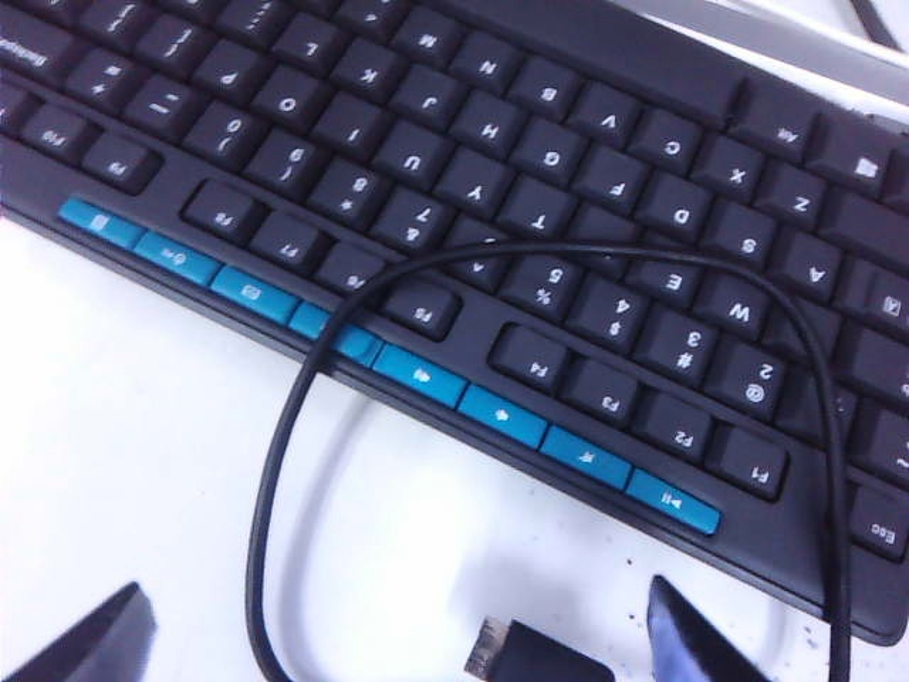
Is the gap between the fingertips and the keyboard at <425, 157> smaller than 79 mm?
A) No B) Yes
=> A)
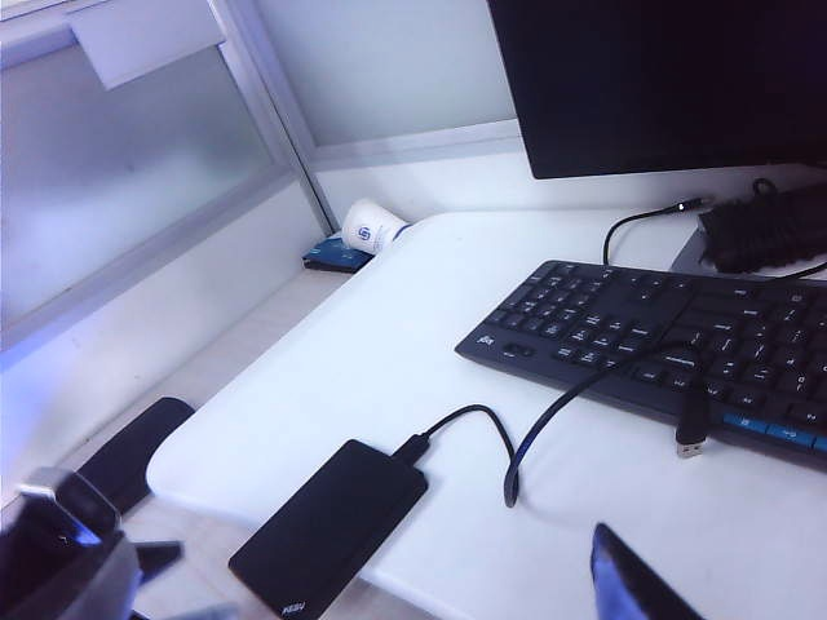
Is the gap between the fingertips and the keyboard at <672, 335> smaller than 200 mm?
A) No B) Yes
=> A)
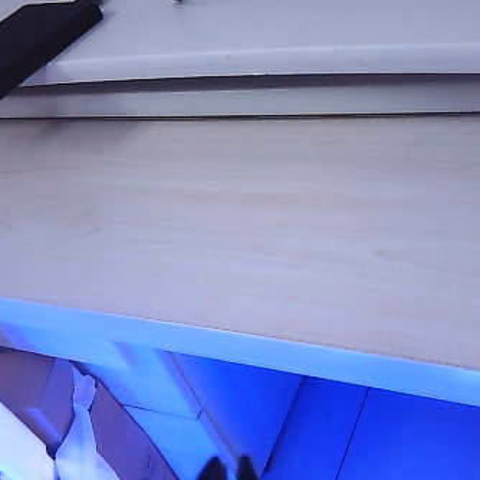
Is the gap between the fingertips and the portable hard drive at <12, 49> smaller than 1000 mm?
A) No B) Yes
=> B)
